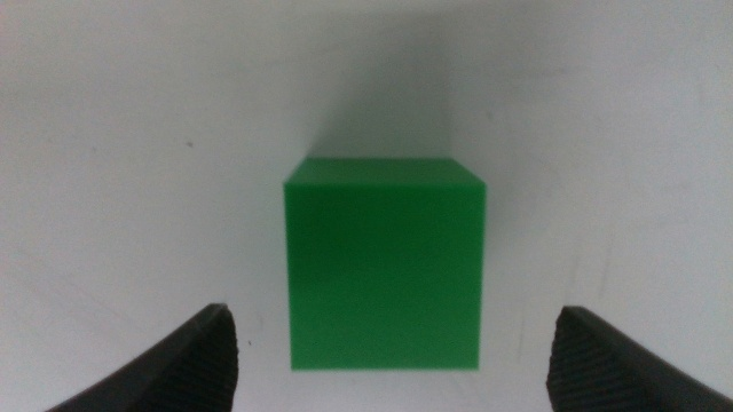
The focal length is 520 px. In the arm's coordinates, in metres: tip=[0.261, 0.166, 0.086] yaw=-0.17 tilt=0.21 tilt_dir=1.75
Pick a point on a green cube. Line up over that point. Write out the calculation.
Green cube: pixel (384, 277)
Spot straight below the gripper: (397, 305)
Gap right in the image ≈ -0.003 m
Gap up in the image ≈ 0.009 m
Image right, in the arm's axes = (cos(yaw), sin(yaw)) = (cos(-0.17), sin(-0.17)) = (0.986, -0.169)
Image up, in the arm's axes = (-sin(yaw), cos(yaw)) = (0.169, 0.986)
Move = gap right * image right + gap up * image up = -0.003 * (0.986, -0.169) + 0.009 * (0.169, 0.986) = (-0.001, 0.009) m
Target = tip + move = (0.261, 0.166) + (-0.001, 0.009) = (0.260, 0.175) m
Distance to move = sqrt((-0.001)^2 + 0.009^2) = 0.009 m
Lined up before the move (within 0.02 m)? 0.009 < 0.02, so yes
